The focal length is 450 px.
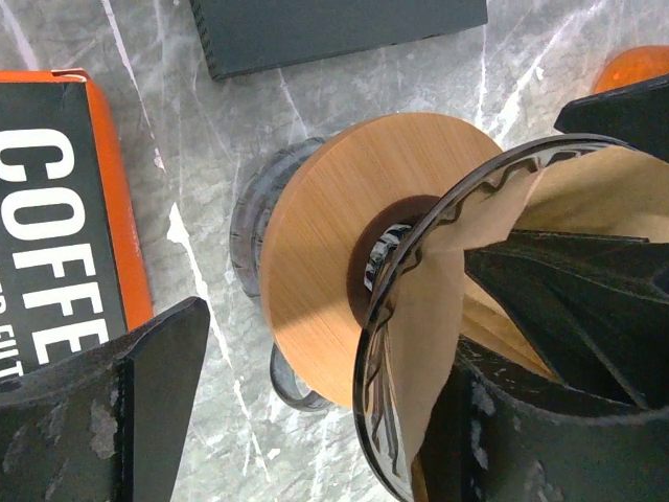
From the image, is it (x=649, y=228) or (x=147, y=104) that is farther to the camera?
(x=147, y=104)

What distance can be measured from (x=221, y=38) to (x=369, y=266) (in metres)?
0.126

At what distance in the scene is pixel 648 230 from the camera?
0.123 m

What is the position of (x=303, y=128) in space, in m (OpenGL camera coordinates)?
(-0.018, 0.070, -0.256)

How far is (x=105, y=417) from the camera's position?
0.256ft

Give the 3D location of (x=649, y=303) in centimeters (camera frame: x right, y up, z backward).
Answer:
(6.7, -1.1, -9.7)

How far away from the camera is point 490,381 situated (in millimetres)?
82

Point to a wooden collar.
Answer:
[323, 241]

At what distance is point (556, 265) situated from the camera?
0.119 meters

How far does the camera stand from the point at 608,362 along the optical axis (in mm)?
119

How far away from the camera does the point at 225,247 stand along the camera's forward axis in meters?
0.253

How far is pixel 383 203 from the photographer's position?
163mm

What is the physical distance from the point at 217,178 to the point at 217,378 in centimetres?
11.9

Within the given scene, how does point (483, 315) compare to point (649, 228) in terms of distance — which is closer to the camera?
point (649, 228)

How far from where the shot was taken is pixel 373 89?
268 millimetres

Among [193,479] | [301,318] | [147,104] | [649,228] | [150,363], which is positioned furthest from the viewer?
[193,479]

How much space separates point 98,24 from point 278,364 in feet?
0.664
